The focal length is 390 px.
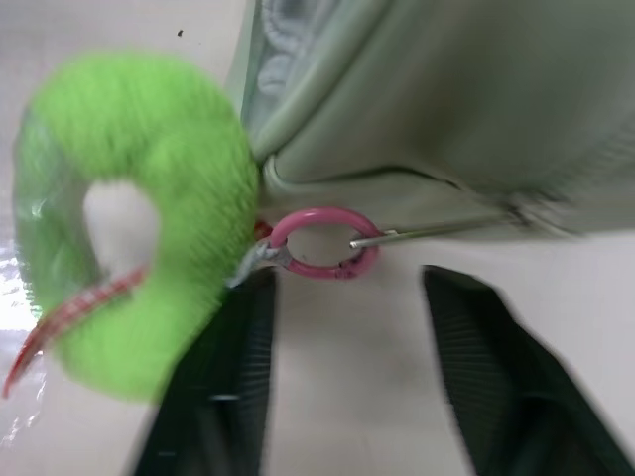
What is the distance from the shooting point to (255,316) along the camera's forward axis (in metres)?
0.073

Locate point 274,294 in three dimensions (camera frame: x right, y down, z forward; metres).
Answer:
(-0.008, 0.012, 0.082)

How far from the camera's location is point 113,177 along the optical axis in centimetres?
8.4

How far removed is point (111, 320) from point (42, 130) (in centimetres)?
4.5

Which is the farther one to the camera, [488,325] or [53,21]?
[53,21]

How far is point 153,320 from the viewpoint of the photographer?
0.089m

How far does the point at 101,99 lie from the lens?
0.260ft

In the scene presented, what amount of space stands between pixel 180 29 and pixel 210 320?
129 millimetres

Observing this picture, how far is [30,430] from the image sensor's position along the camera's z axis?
115 millimetres

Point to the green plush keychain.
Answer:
(134, 213)

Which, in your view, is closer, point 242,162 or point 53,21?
point 242,162

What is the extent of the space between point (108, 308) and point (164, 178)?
37 mm

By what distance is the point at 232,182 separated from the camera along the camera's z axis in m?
0.083

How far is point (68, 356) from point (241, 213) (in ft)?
0.185

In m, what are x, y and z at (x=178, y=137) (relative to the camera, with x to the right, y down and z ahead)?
(-0.028, -0.021, 0.081)

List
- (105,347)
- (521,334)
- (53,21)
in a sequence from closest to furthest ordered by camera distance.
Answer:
(521,334)
(105,347)
(53,21)

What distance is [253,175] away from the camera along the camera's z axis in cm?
8.6

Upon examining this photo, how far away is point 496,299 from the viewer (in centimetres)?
7.8

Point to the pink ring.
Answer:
[317, 243]
